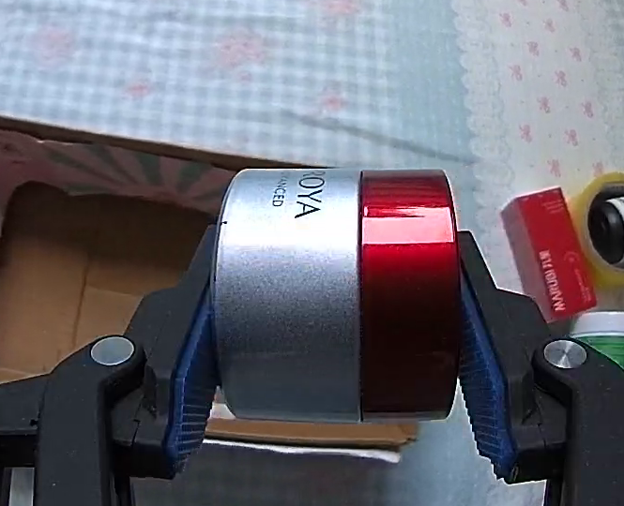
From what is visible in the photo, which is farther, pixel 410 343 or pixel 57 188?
pixel 57 188

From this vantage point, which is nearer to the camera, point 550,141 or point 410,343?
point 410,343

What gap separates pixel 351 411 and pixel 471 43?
0.457 m

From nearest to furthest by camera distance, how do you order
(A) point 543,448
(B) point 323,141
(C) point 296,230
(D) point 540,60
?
(A) point 543,448, (C) point 296,230, (B) point 323,141, (D) point 540,60

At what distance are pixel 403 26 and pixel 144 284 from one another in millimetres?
314

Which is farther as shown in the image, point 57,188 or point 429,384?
point 57,188

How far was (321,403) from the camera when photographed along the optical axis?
0.104m

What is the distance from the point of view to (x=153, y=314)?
3.64 inches

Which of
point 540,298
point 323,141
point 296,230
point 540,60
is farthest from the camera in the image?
point 540,60

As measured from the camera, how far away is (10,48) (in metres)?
0.443

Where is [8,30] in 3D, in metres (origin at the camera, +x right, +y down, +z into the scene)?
(-0.282, -0.185, 0.446)

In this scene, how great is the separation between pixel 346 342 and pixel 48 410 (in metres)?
0.047

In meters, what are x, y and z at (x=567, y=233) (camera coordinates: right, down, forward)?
(0.194, -0.007, 0.415)

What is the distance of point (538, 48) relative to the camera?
0.489 meters

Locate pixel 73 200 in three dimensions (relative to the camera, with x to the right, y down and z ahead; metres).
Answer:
(-0.182, -0.032, 0.416)

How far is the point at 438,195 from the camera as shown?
0.347 ft

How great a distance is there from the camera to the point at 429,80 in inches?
18.57

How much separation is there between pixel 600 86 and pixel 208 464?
47.1 centimetres

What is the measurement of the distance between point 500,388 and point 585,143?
46.4 centimetres

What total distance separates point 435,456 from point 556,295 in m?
0.149

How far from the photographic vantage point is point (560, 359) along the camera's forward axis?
7.7 cm

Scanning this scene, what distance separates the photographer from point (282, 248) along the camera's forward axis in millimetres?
93

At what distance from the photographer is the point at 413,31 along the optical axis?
48.1 centimetres
